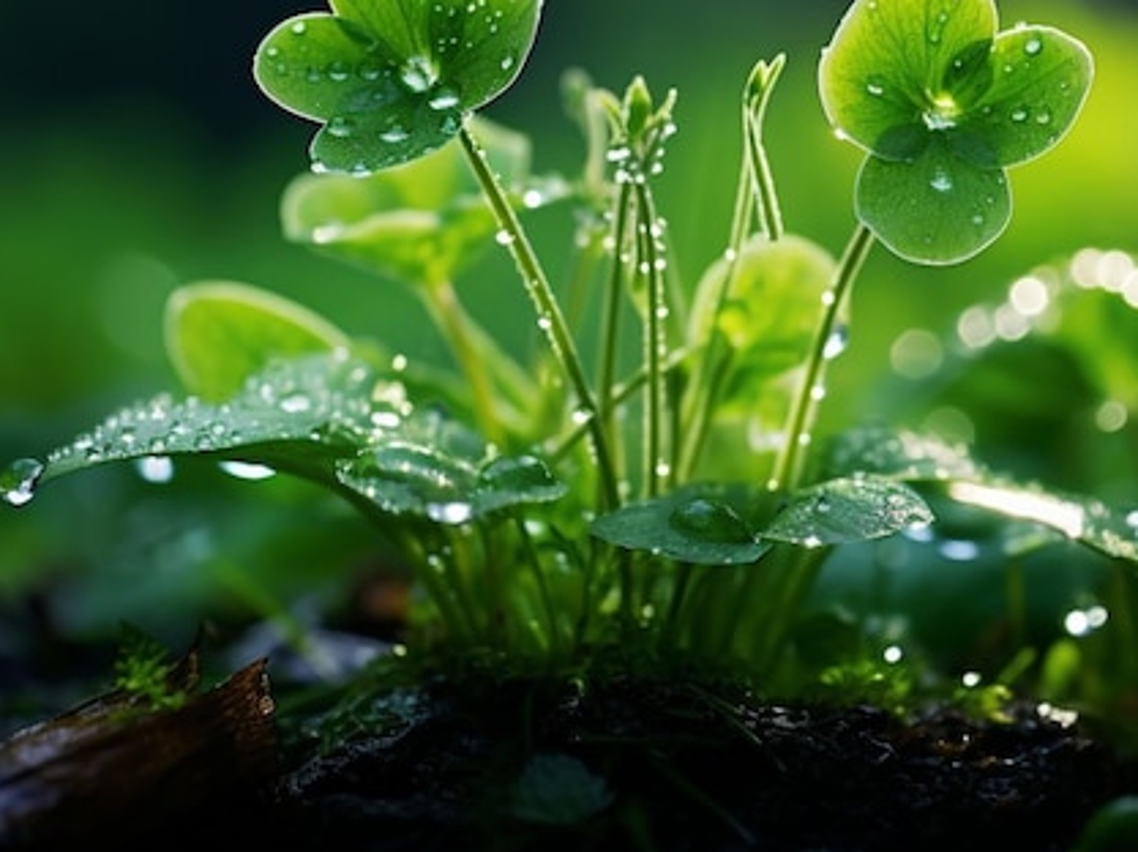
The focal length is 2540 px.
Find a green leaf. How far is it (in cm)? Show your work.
Pixel: (274, 427)
Opposite edges: (6, 471), (465, 427)
Span in pixels = sqrt((465 - 6)**2 + (471 - 427)**2) = 461 px
Actual span ~ 2.8 cm
Distance = focal length * actual span / span in pixels = 2540 * 2.8 / 461 = 15.4 cm
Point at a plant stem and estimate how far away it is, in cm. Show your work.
Pixel: (547, 312)
Opposite edges: (468, 129), (620, 498)
Span in pixels = sqrt((620 - 468)**2 + (498 - 129)**2) = 399 px
Actual span ~ 2.4 cm
Distance = focal length * actual span / span in pixels = 2540 * 2.4 / 399 = 15.3 cm
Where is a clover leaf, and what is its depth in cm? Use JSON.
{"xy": [945, 102], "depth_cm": 15.4}
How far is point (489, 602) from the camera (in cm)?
16.3
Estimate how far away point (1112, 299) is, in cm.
19.3
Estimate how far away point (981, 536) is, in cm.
18.3
